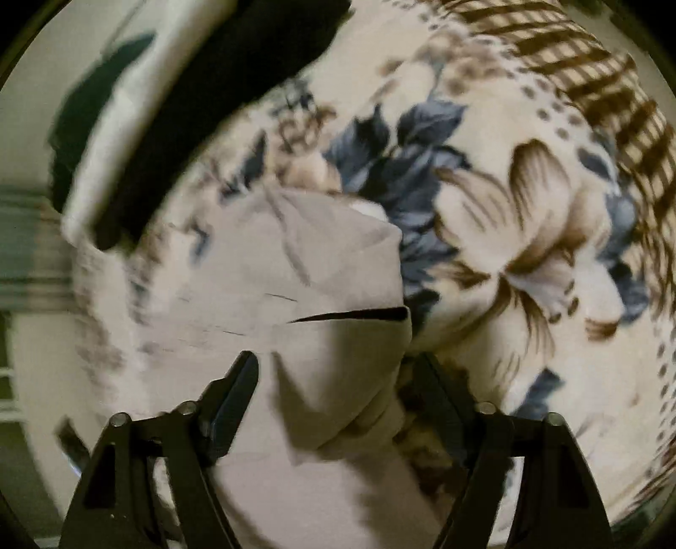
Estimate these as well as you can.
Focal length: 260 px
1. distance camera the spot at pixel x=394, y=260
Give it in inches.
approx. 6.3 in
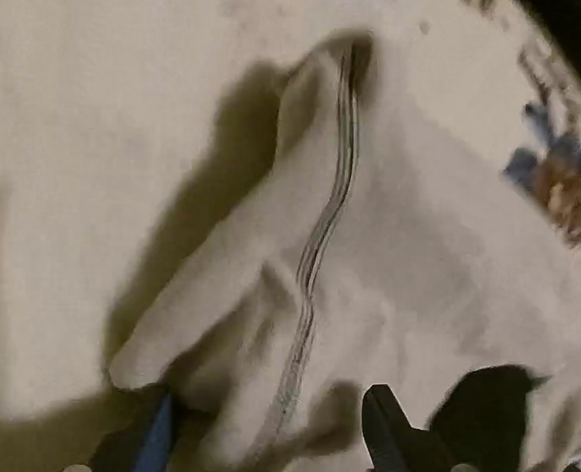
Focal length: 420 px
2. distance camera the spot at pixel x=208, y=370
Give it in inches.
approx. 4.4 in
